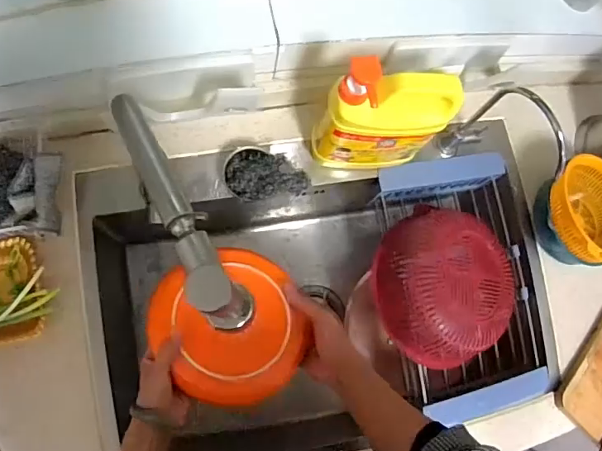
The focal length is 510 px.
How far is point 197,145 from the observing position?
0.68 metres

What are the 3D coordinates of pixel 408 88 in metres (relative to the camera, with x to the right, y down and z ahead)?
(0.117, -0.145, 0.524)

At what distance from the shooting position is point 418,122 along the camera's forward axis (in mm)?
555

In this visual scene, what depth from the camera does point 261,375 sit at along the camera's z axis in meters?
0.57

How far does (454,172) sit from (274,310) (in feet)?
1.18

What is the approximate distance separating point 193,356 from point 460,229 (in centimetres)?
41.5

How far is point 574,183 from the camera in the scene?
2.343 feet

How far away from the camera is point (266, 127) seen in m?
0.71

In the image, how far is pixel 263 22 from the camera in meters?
0.61

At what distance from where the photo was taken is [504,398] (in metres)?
0.69

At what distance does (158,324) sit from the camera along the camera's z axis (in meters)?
0.56

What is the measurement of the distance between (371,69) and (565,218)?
0.37 metres

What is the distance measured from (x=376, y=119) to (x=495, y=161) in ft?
1.05

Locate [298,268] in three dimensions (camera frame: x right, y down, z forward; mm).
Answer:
(-5, 74, 878)

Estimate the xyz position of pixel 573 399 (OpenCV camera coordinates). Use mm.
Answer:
(420, 268, 665)

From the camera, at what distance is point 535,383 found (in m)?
0.70
